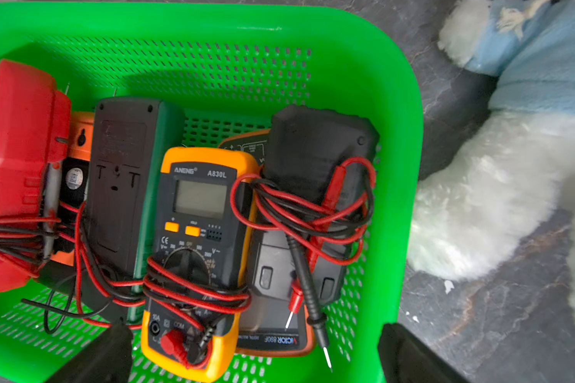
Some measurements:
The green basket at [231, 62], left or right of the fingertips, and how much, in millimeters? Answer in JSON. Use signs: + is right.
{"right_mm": -24}
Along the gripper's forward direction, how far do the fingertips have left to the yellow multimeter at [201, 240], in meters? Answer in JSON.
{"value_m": 0.074}
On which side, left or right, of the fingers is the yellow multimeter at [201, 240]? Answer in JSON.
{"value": "left"}
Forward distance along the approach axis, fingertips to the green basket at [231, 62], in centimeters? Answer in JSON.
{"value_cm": 15.2}
